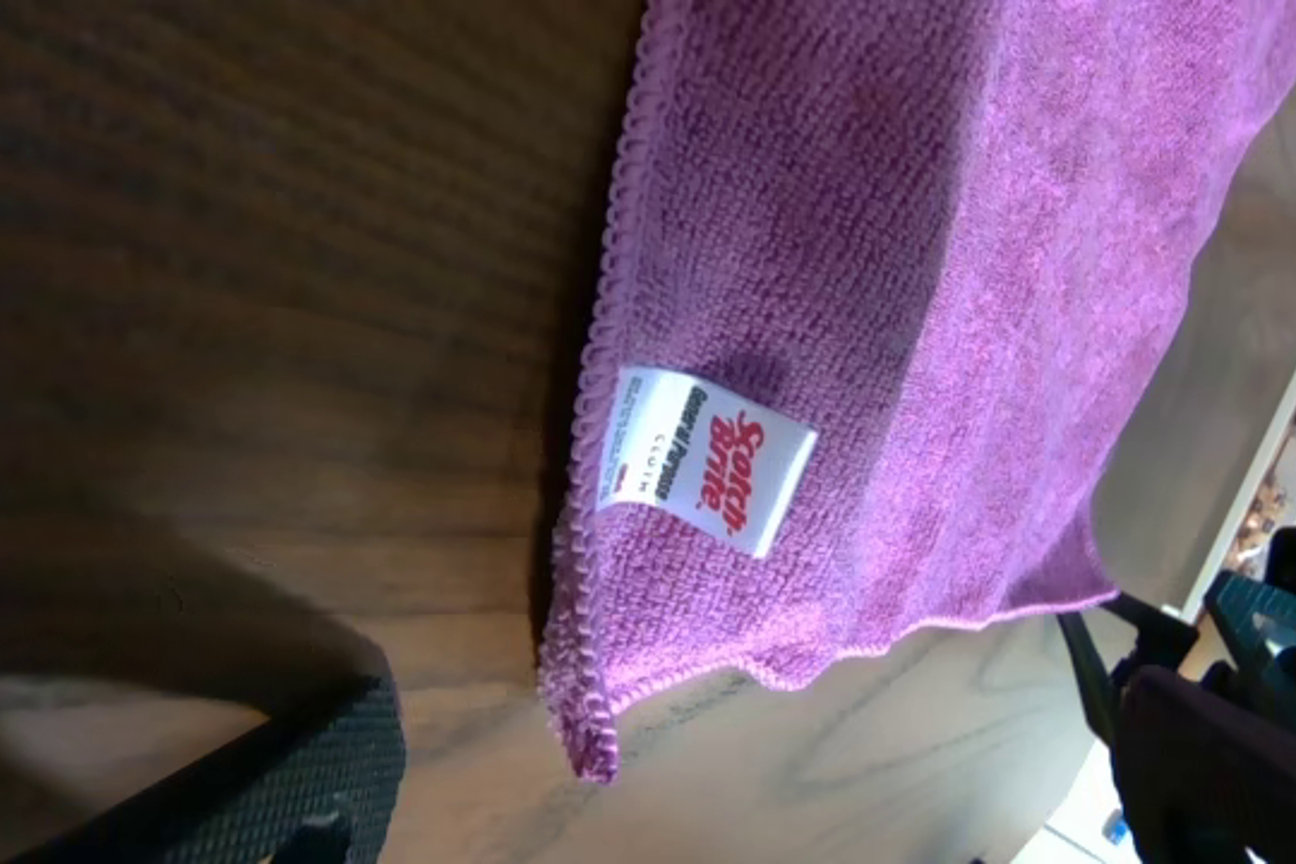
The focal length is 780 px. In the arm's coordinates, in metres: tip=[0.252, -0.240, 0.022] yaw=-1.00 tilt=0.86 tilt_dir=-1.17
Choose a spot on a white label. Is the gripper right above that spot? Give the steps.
White label: at (706, 454)
Where the gripper would land: (603, 609)
Offset right in the picture ~ 0.019 m
Offset up in the picture ~ 0.019 m
Picture right, in the arm's axes = (cos(yaw), sin(yaw)) = (cos(-1.00), sin(-1.00)) = (0.540, -0.841)
Picture up, in the arm's axes = (-sin(yaw), cos(yaw)) = (0.841, 0.540)
Move = offset right * picture right + offset up * picture up = 0.019 * (0.540, -0.841) + 0.019 * (0.841, 0.540) = (0.026, -0.006) m
Target = tip + move = (0.252, -0.240) + (0.026, -0.006) = (0.278, -0.246) m
Length of the move = sqrt(0.026**2 + (-0.006)**2) = 0.027 m
Lined up (within 0.02 m)? 0.027 >= 0.02, so no
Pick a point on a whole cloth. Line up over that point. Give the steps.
Whole cloth: at (920, 176)
Where the gripper would land: (603, 609)
Offset right in the picture ~ 0.062 m
Offset up in the picture ~ 0.049 m
Picture right, in the arm's axes = (cos(yaw), sin(yaw)) = (cos(-1.00), sin(-1.00)) = (0.540, -0.841)
Picture up, in the arm's axes = (-sin(yaw), cos(yaw)) = (0.841, 0.540)
Move = offset right * picture right + offset up * picture up = 0.062 * (0.540, -0.841) + 0.049 * (0.841, 0.540) = (0.075, -0.026) m
Target = tip + move = (0.252, -0.240) + (0.075, -0.026) = (0.327, -0.266) m
Length of the move = sqrt(0.075**2 + (-0.026)**2) = 0.079 m
Lined up to begin with (within 0.02 m)? 0.079 >= 0.02, so no
